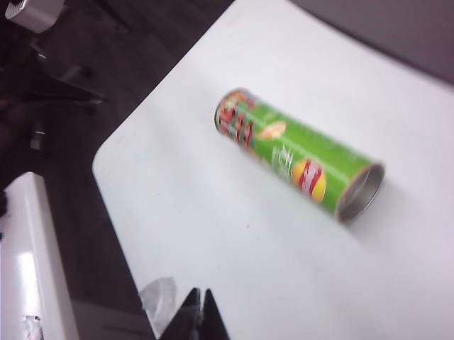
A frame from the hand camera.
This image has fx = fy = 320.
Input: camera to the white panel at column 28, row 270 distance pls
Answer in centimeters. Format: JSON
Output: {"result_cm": 47.4}
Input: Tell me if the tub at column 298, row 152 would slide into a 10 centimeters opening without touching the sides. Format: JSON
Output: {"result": true}
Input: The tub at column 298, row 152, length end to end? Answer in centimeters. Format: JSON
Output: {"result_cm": 21.5}
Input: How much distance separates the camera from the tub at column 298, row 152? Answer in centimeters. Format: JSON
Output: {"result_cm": 33.1}
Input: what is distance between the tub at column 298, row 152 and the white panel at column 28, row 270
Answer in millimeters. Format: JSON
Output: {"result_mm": 426}
